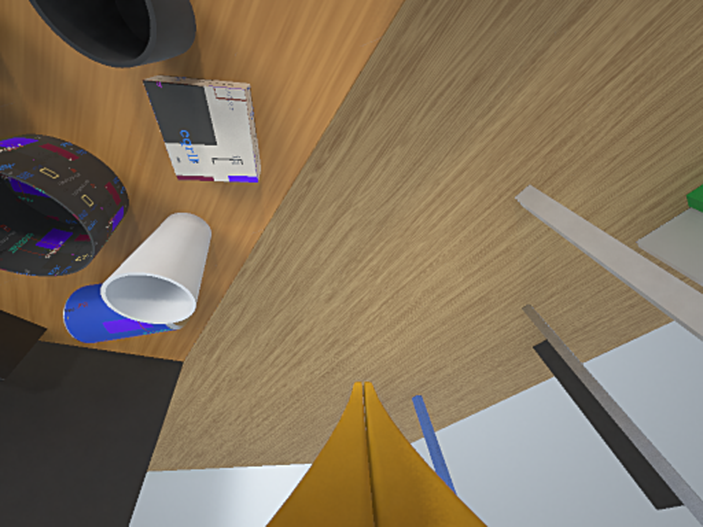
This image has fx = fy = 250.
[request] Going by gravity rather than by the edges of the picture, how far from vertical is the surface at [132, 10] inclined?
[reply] 90 deg.
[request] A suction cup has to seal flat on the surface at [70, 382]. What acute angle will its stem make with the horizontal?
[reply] 0 deg.
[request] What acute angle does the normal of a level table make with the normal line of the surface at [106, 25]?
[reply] 89 deg.
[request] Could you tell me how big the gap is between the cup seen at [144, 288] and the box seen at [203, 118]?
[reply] 0.05 m.
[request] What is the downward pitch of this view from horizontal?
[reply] 47 deg.
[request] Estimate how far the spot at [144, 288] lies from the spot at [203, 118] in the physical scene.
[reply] 0.18 m.
